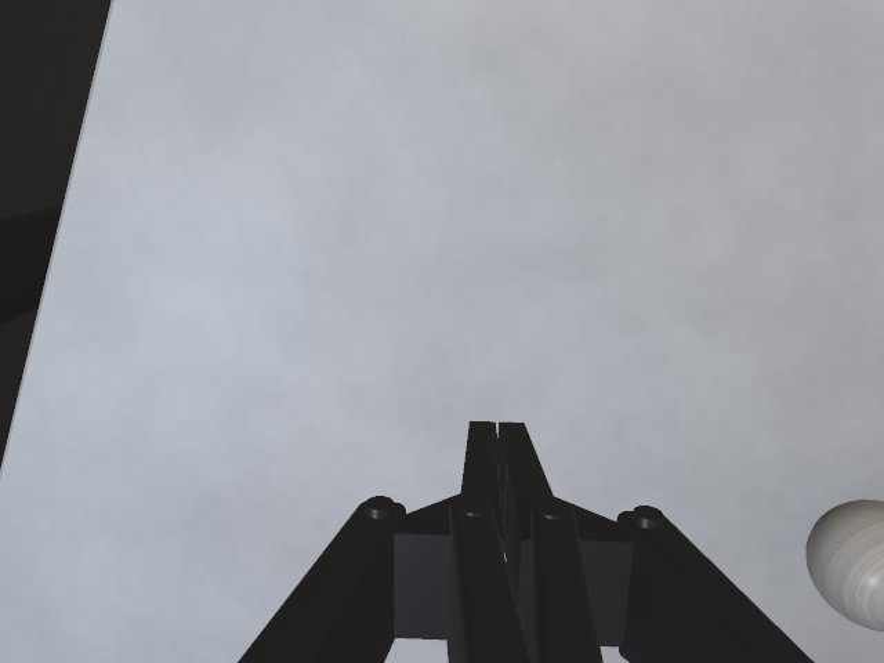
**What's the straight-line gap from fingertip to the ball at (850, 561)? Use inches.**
About 8.7 inches from the ball at (850, 561).

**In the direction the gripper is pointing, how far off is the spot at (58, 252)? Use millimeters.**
Still 131 millimeters.

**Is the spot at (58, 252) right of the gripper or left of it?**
That's left.

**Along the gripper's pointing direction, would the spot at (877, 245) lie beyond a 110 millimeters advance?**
yes

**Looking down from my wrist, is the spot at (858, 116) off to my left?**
no

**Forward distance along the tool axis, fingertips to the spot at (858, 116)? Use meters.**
Approx. 0.144 meters.

